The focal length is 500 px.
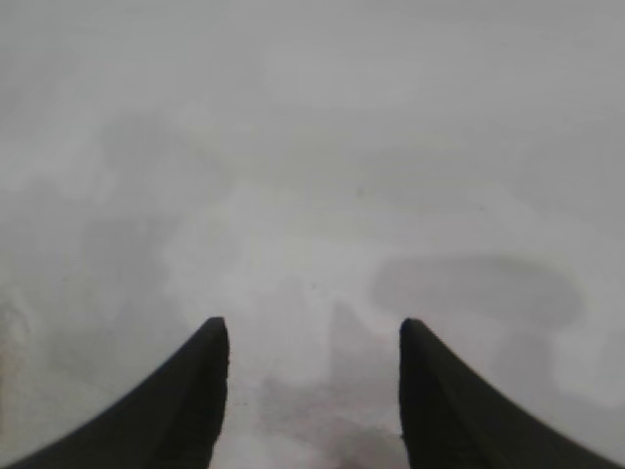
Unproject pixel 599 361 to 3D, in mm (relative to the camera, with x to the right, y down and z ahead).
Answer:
(110, 53, 197)

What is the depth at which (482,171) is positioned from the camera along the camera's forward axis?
22.9 centimetres

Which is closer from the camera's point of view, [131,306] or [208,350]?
[208,350]

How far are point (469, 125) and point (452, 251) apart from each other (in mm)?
61

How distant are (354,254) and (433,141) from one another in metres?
0.066

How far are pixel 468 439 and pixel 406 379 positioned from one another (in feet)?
0.118

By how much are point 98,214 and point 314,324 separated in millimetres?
146

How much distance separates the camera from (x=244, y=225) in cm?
25.9

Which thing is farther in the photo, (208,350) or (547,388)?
(547,388)

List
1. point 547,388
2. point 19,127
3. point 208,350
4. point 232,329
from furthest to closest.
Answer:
1. point 19,127
2. point 232,329
3. point 547,388
4. point 208,350

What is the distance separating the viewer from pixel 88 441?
0.071 meters

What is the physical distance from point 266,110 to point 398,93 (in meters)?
0.072

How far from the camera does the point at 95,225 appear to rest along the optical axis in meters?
0.288

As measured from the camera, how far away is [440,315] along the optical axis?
0.718ft

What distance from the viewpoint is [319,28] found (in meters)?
0.276

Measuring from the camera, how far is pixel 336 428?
0.724 ft

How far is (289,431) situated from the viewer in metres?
0.227

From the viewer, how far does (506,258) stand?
0.217 m

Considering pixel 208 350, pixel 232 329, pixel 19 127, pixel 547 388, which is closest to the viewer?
pixel 208 350

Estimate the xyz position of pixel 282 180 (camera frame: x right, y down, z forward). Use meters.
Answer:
(-0.017, -0.023, 0.259)

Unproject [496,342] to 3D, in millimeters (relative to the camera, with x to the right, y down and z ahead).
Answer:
(75, 49, 210)

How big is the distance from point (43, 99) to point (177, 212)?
135mm

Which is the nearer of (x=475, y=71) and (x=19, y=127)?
(x=475, y=71)
